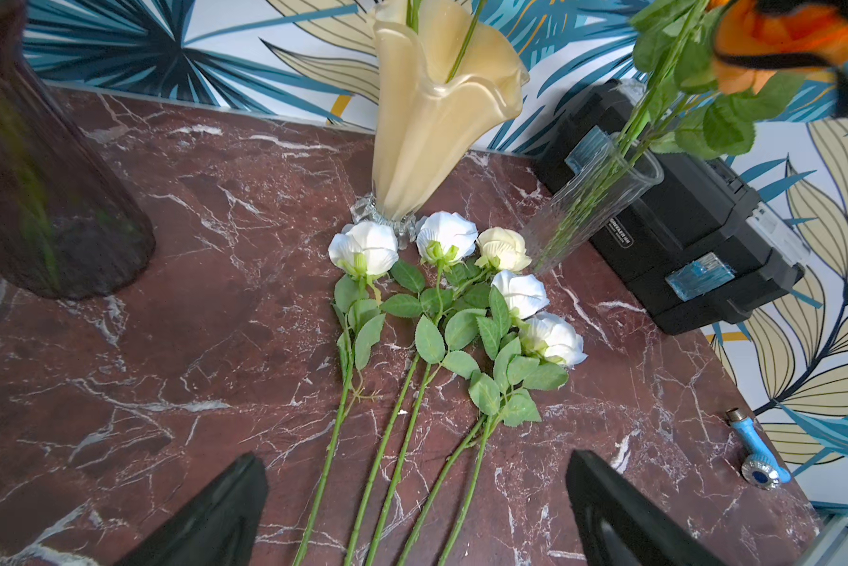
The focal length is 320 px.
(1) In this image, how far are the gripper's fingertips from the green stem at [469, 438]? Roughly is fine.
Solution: approx 28 cm
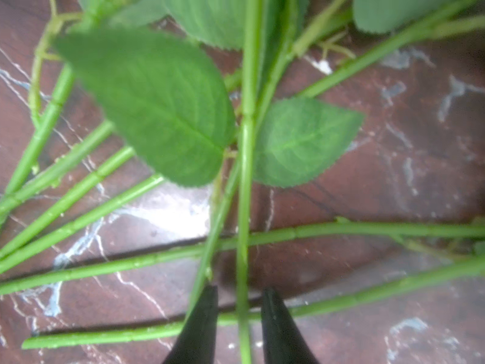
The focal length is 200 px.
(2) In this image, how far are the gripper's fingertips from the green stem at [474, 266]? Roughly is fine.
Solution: approx 10 cm
